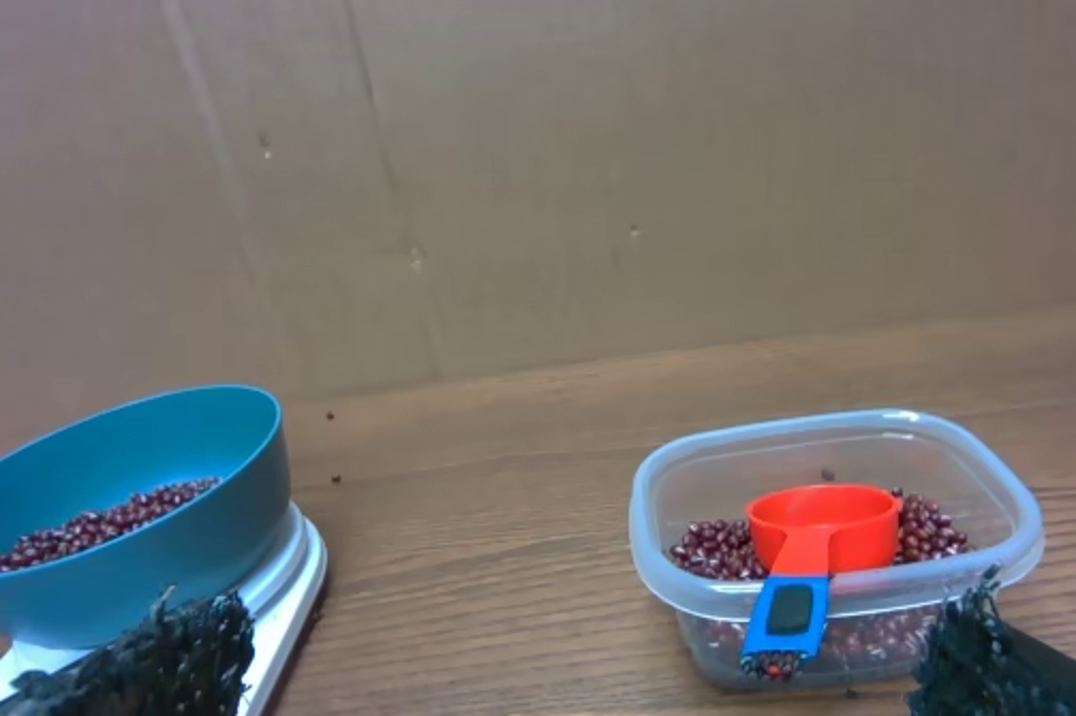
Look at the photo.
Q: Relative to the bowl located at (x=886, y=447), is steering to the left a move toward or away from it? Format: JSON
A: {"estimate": "away from"}
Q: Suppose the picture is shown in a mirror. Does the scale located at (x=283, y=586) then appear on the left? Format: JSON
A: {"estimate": "no"}
